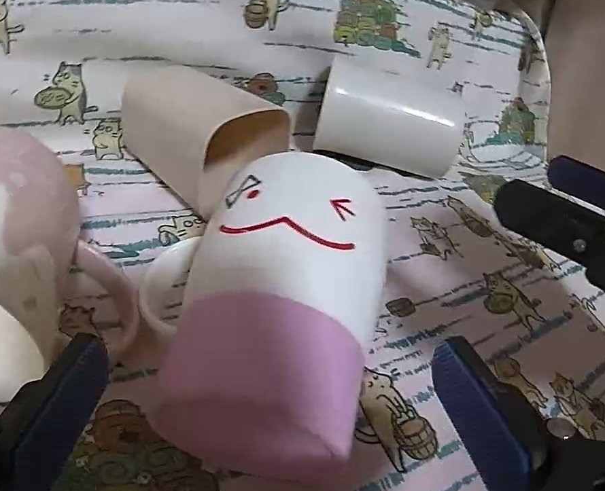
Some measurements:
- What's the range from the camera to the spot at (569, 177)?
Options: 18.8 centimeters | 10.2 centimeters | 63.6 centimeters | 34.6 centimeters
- 18.8 centimeters
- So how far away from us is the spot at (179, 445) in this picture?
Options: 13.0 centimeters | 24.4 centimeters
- 13.0 centimeters
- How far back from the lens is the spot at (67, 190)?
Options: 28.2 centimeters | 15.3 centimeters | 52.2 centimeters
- 15.3 centimeters
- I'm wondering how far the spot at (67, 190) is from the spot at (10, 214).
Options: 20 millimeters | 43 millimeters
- 43 millimeters
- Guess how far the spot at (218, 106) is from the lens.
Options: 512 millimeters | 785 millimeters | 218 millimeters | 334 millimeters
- 218 millimeters
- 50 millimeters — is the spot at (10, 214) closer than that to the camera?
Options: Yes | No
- No
